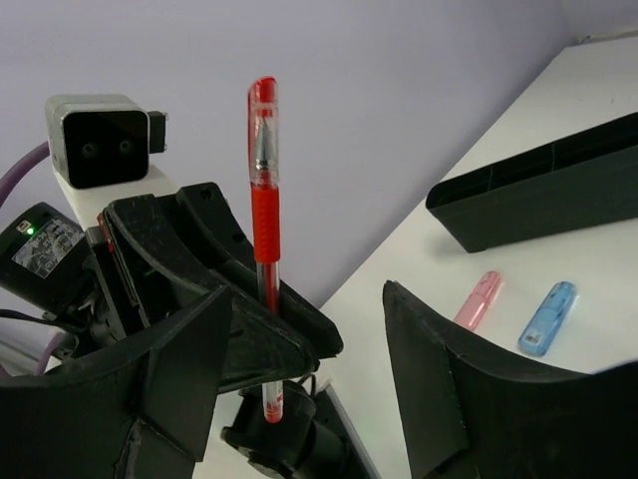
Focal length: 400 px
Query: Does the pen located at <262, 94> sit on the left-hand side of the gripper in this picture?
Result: Yep
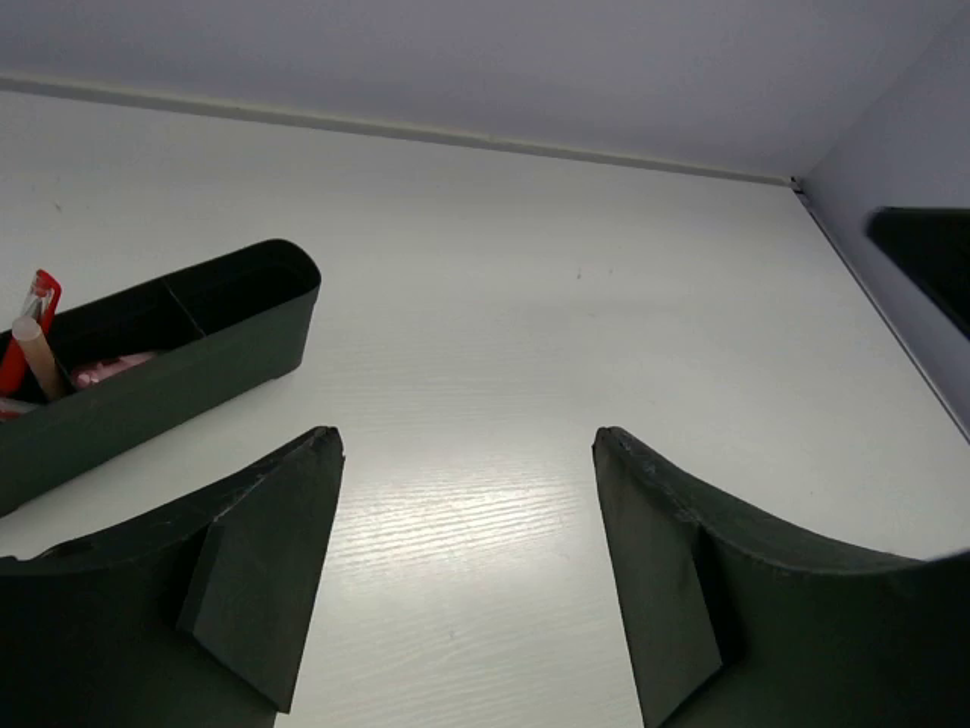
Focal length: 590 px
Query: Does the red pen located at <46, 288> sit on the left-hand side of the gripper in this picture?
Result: Yep
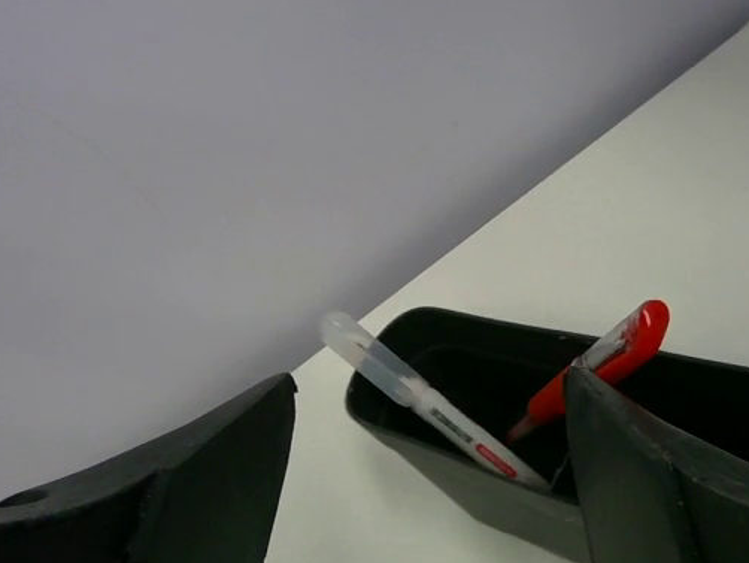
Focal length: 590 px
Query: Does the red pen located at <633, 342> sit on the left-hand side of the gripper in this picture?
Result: Nope
